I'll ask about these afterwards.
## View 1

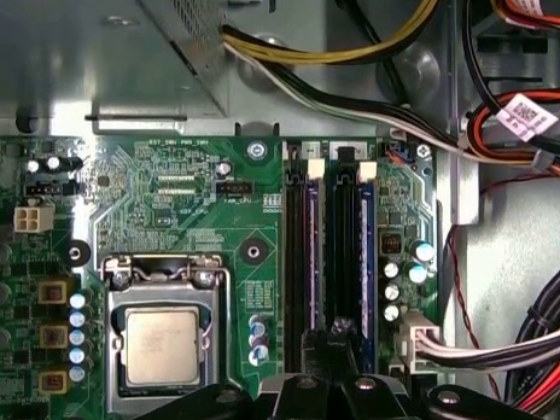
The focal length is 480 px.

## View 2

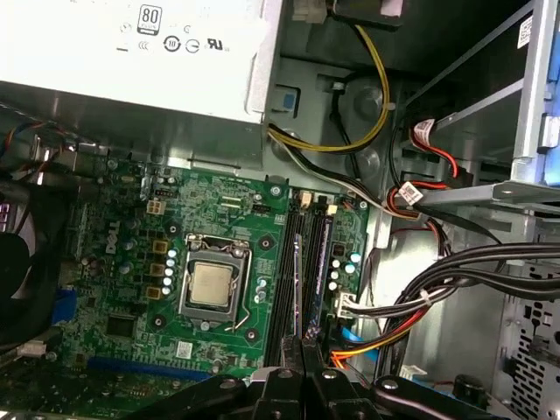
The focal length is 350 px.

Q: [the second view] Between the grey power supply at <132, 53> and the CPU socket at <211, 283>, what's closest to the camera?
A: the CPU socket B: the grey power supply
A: B
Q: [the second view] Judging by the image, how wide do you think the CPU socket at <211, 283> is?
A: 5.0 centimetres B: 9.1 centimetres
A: A
